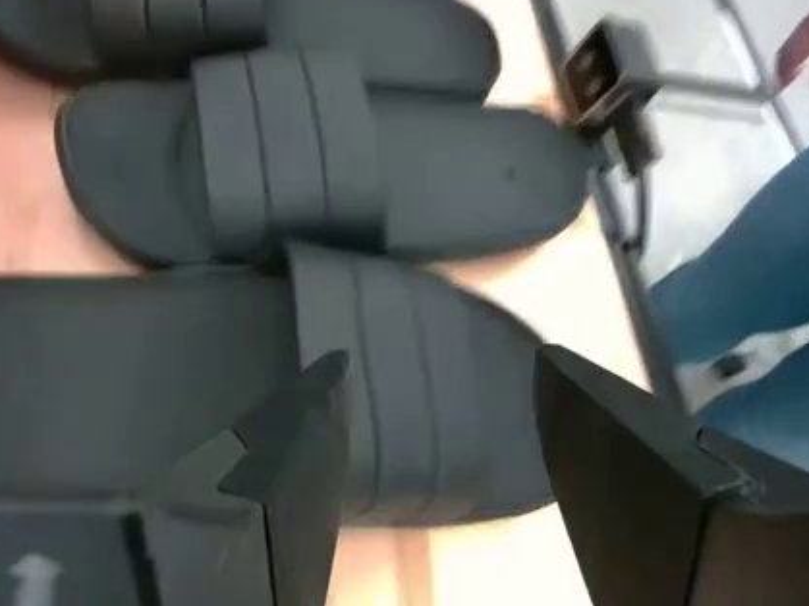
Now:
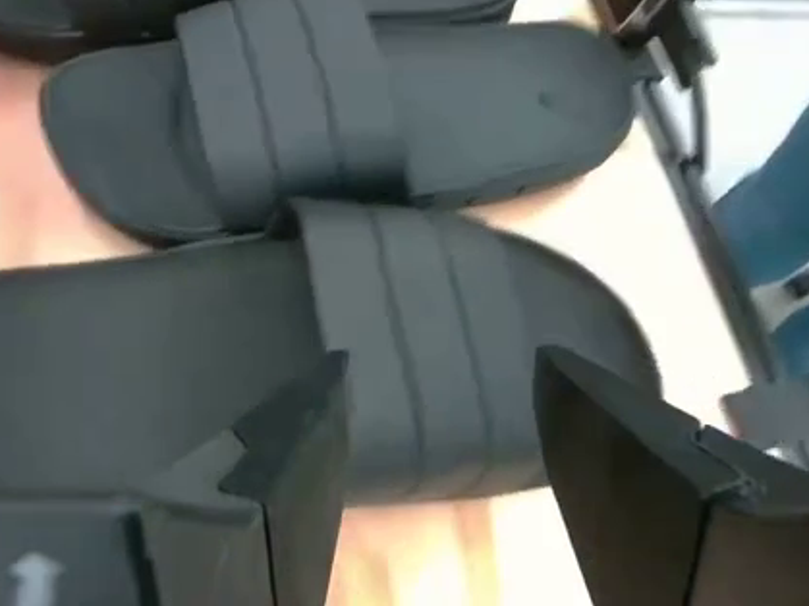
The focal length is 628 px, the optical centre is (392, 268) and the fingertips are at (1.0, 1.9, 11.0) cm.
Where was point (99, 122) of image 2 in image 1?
[110, 147]
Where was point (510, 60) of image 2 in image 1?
[486, 139]
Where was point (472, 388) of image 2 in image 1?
[425, 420]
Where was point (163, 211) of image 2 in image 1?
[159, 236]
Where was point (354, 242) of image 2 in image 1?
[335, 282]
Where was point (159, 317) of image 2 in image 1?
[148, 333]
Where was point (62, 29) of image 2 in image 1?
[84, 59]
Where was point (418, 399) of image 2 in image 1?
[378, 426]
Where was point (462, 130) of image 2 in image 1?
[437, 193]
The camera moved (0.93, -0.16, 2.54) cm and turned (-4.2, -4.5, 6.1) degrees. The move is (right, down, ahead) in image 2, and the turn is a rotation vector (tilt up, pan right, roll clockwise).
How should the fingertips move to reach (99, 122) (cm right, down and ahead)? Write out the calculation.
Same point in image 1: (110, 147)
Lens distortion: small
Without the rotation = (110, 147) rotated by (4.2, 4.5, -6.1) degrees = (150, 131)
Disparity in x = 150 − 99 = 51 px
Pixels from centre = 150 − 392 = -242 px
Depth = (focal length × move right − pixels from centre × move ahead) ÷ disparity = (628 × 0.93 − (-242) × 2.54) ÷ 51 = (584.04 − (-614.68)) ÷ 51 = 1198.72 ÷ 51 = 23.5 cm
Right of the camera = (x − centre x) × depth ÷ focal length = (99 − 392) × 23.5 ÷ 628 = -11.0 cm
Down from the camera = (y − centre y) × depth ÷ focal length = (122 − 268) × 23.5 ÷ 628 = -5.5 cm
Offset = (right, down, depth) − fingertips = (-11.0, -5.5, 23.5) − (1.0, 1.9, 11.0) = (-12.0, -7.4, 12.5) cm
Between the fingers? no
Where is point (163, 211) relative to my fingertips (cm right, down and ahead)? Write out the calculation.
Same point in image 1: (159, 236)
Lens distortion: small
Without the rotation = (159, 236) rotated by (4.2, 4.5, -6.1) degrees = (208, 213)
Disparity in x = 208 − 163 = 45 px
Pixels from centre = 208 − 392 = -184 px
Depth = (focal length × move right − pixels from centre × move ahead) ÷ disparity = (628 × 0.93 − (-184) × 2.54) ÷ 45 = (584.04 − (-467.36)) ÷ 45 = 1051.4 ÷ 45 = 23.4 cm
Right of the camera = (x − centre x) × depth ÷ focal length = (163 − 392) × 23.4 ÷ 628 = -8.5 cm
Down from the camera = (y − centre y) × depth ÷ focal length = (211 − 268) × 23.4 ÷ 628 = -2.1 cm
Offset = (right, down, depth) − fingertips = (-8.5, -2.1, 23.4) − (1.0, 1.9, 11.0) = (-9.5, -4.0, 12.4) cm
Between the fingers? no
